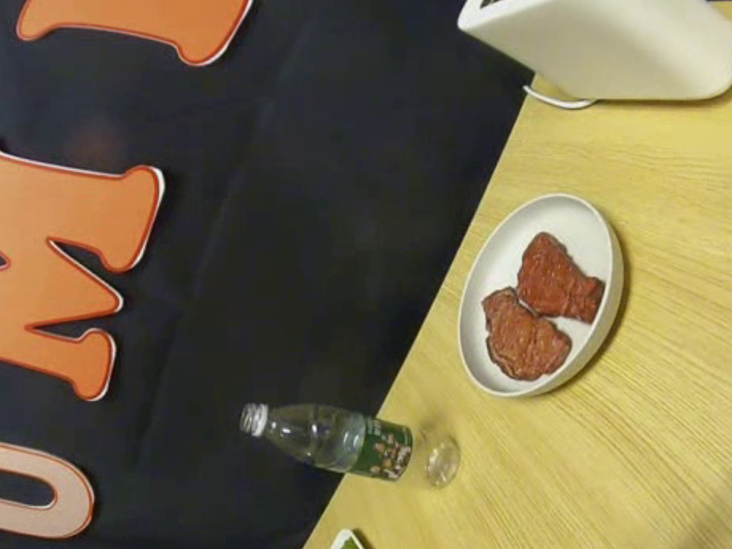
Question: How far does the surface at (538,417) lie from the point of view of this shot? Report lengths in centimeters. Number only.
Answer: 40.8

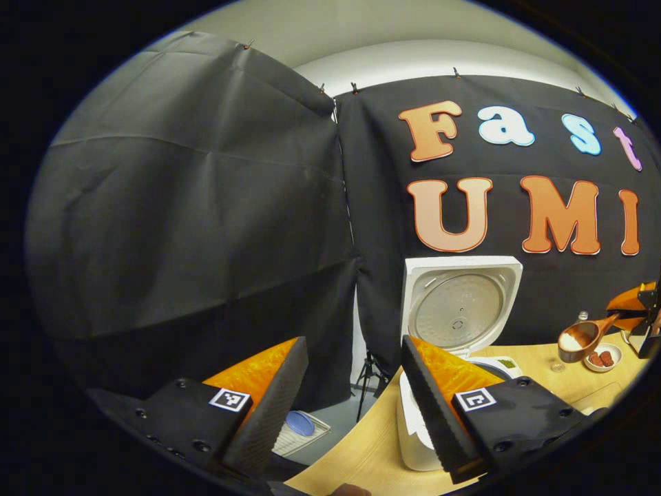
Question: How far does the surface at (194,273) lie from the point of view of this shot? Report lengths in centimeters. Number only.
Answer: 38.9

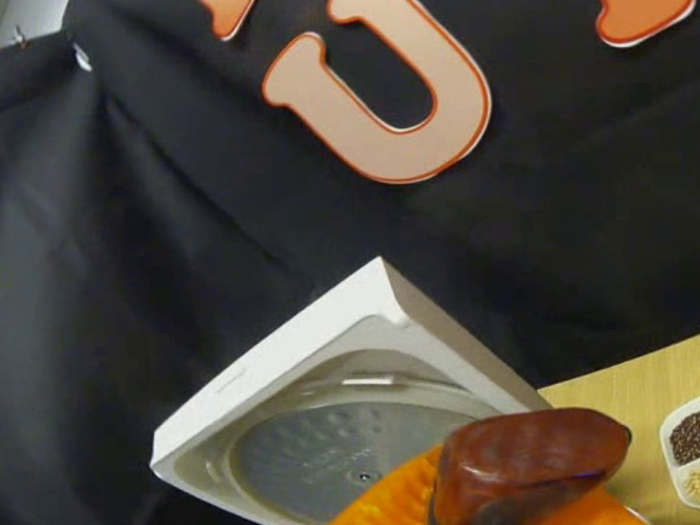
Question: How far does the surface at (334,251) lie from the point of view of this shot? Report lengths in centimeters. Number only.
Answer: 89.4

